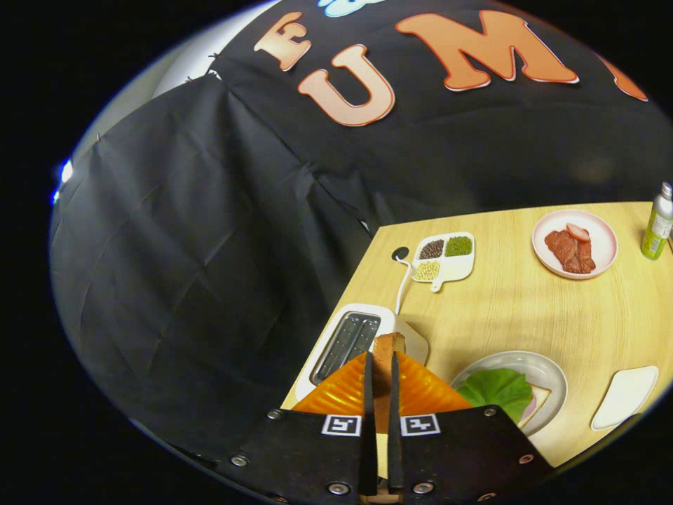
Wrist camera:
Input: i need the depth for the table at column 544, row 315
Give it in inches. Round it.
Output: The table at column 544, row 315 sits about 10in away.
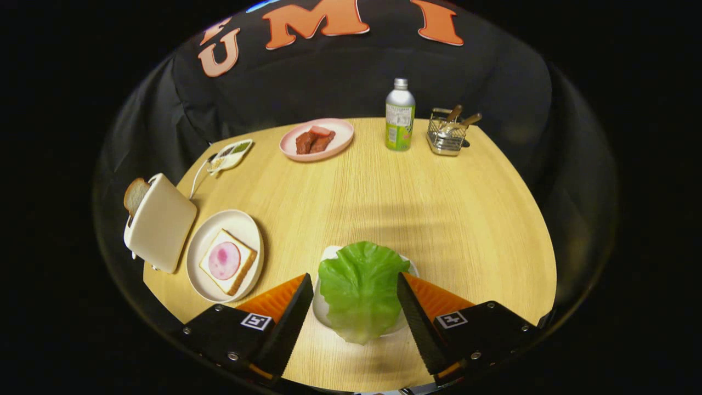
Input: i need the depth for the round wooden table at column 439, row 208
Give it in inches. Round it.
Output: The round wooden table at column 439, row 208 sits about 11in away.
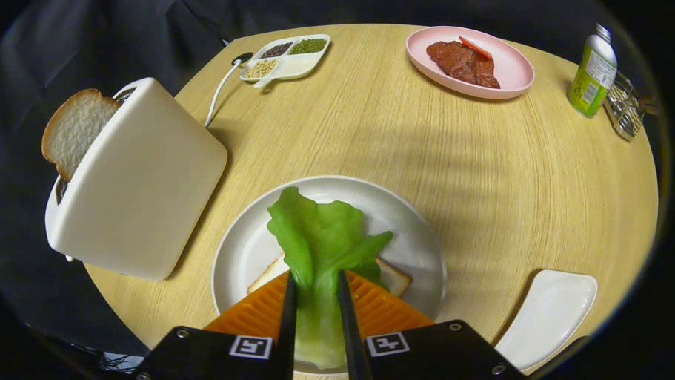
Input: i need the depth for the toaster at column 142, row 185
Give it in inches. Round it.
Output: The toaster at column 142, row 185 sits about 7in away.
